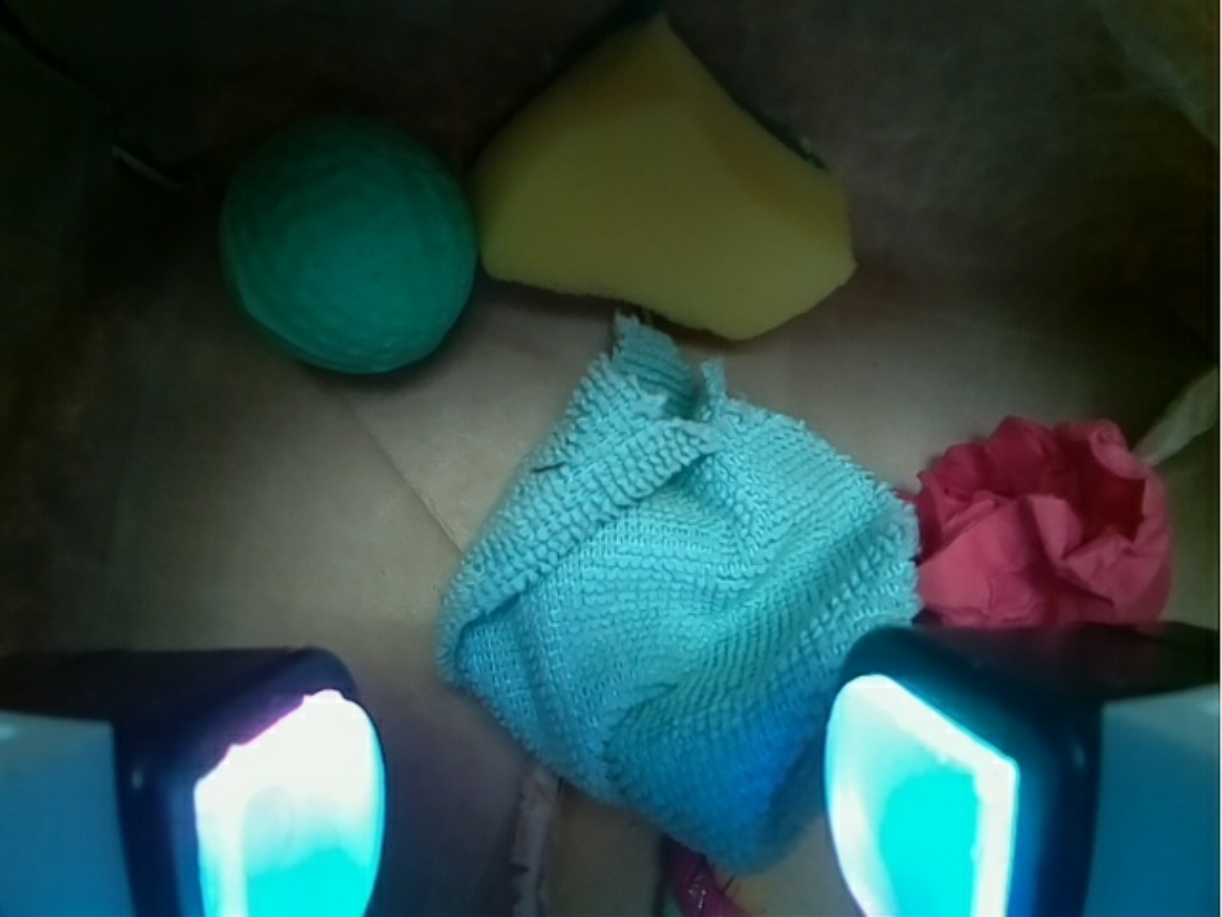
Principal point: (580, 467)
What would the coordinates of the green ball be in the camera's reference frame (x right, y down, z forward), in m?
(-0.035, -0.033, 0.094)
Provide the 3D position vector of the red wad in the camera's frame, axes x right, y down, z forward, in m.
(0.066, 0.008, 0.085)
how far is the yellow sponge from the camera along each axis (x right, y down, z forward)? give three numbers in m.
(0.013, -0.046, 0.104)
